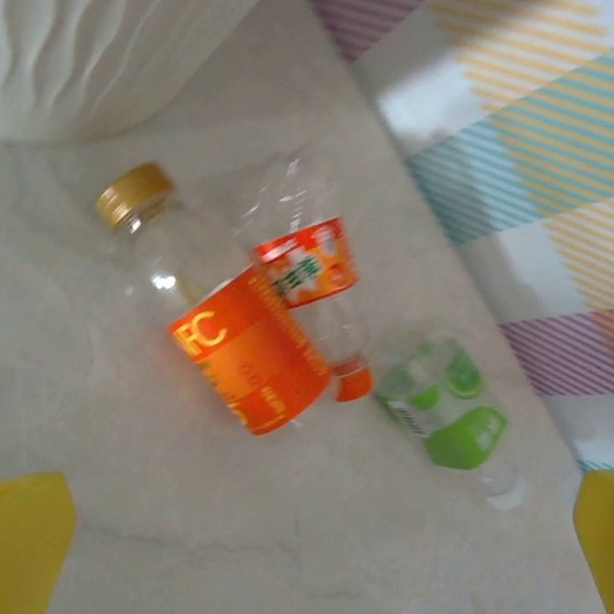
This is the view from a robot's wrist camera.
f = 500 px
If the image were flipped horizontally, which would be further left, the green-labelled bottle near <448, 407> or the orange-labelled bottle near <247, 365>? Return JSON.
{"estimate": "the green-labelled bottle"}

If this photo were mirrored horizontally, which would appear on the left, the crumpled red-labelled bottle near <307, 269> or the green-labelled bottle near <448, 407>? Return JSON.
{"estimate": "the green-labelled bottle"}

